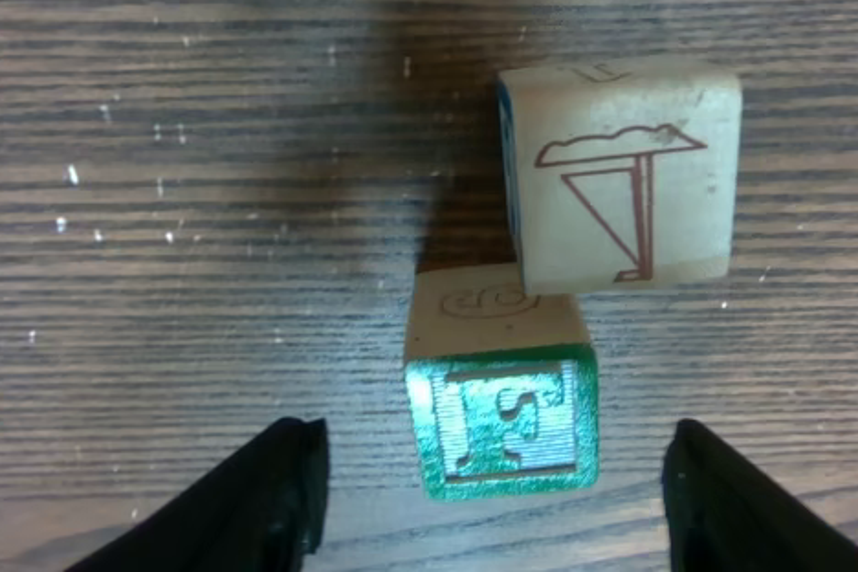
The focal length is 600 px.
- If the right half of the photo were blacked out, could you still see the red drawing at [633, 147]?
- no
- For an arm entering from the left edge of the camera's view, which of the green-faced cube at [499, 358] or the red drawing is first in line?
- the green-faced cube
